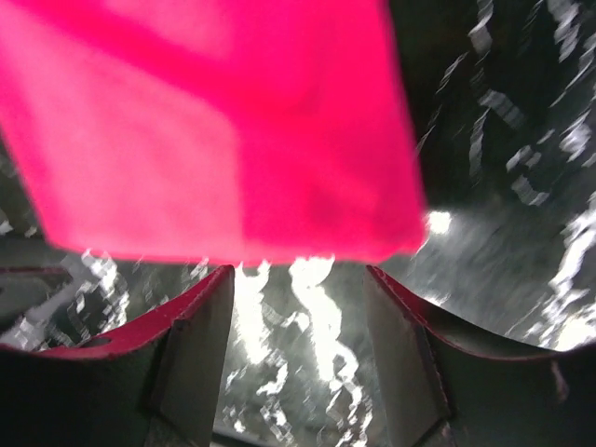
**Question:** The surface at (x=116, y=320) to the surface at (x=174, y=357), how far? I need it in mm. No need to be exact. Digits only.
**Answer:** 261

**Question:** distance camera the surface at (x=62, y=295)
I need it in mm. No need to be exact. Digits only.
**Answer:** 314

**Question:** Distance to the surface at (x=339, y=306) exceeds distance to the surface at (x=567, y=177) by how much? I need it in mm. No need to be exact. Digits only.
**Answer:** 73

**Question:** Report the depth value at the surface at (x=351, y=295). I need it in mm. No need to be exact. Digits only.
**Answer:** 201

**Question:** Could you figure out which of the surface at (x=398, y=42) and the surface at (x=174, y=357) is farther away?
**Answer:** surface at (x=398, y=42)

